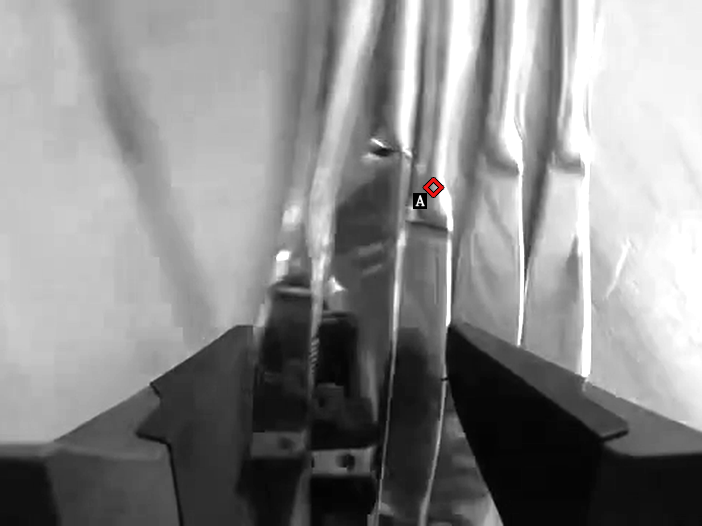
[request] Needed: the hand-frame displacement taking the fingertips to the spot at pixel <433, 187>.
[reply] Right 0.9 inches, up 1.2 inches, forward 1.3 inches
